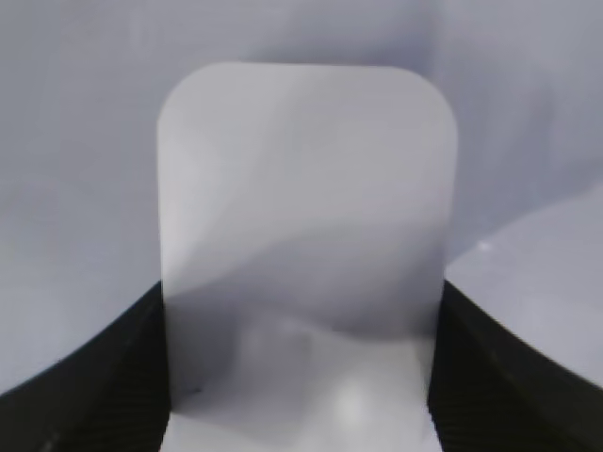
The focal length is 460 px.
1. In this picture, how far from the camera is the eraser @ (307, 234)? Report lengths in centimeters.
9.6 cm
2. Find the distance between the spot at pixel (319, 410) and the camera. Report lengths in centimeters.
10.5 cm
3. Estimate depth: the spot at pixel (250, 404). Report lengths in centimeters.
10.5 cm
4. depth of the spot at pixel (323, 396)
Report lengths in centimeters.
10.5 cm
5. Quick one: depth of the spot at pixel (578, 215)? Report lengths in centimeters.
14.4 cm
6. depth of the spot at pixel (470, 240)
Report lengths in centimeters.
14.3 cm
